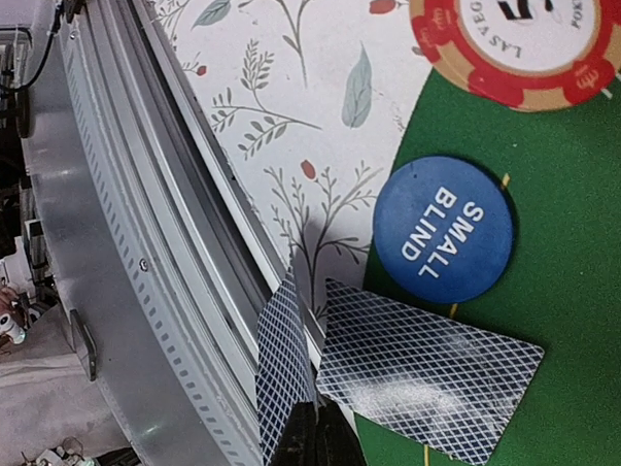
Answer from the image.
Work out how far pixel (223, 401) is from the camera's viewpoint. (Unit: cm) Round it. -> 22
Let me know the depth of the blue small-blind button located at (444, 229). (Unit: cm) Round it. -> 11
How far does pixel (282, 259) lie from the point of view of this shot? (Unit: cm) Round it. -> 16
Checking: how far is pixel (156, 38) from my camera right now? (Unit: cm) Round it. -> 19
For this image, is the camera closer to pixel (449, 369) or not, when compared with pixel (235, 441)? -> Yes.
